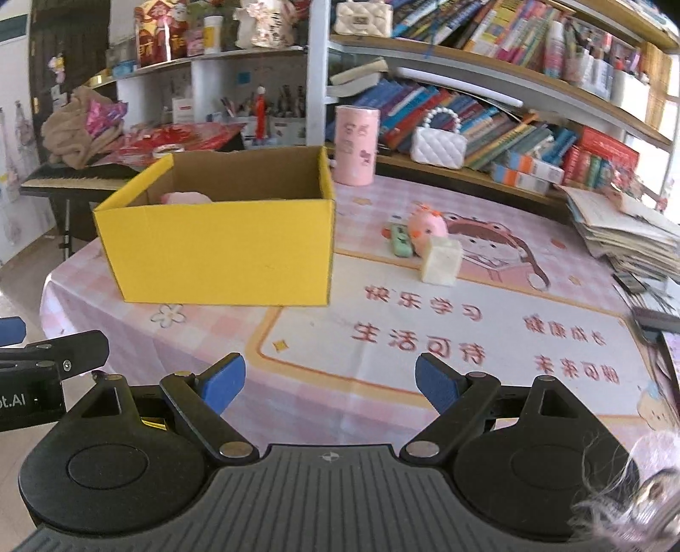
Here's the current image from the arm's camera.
From where the camera stands, is the spot at pixel (225, 222) or the spot at pixel (350, 126) closer?
spot at pixel (225, 222)
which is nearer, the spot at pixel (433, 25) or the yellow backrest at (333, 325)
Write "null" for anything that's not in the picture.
null
Where in the image do you see the yellow box, and how far from the camera (in inches)? Write "null" for anything that's not in the picture.
(221, 250), 11 inches
